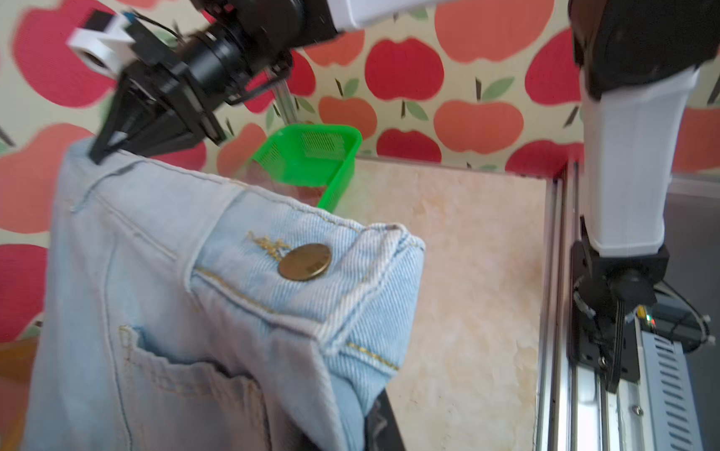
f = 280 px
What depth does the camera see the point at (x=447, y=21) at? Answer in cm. approx. 54.2 cm
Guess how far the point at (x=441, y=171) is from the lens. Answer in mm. approx. 680 mm
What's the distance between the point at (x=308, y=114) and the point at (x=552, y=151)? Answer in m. approx. 0.641 m
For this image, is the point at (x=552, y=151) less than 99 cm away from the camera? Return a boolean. true
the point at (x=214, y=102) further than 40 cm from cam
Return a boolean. false
